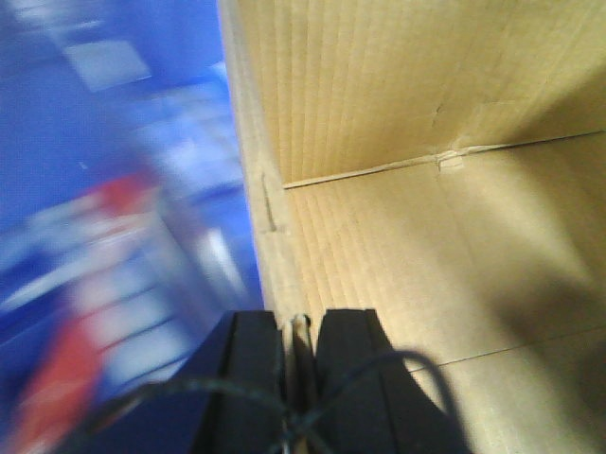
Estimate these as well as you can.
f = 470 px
Give a pixel on the carton, and its distance along the optical axis in mm.
(407, 235), 324 millimetres
Based on this photo, what's the distance between the spot at pixel (581, 26) and the spot at pixel (283, 150) (mm)?
189 millimetres
Is it the case that the spot at pixel (289, 240) lies farther from the camera than the spot at pixel (273, 343)? (yes/no)
yes
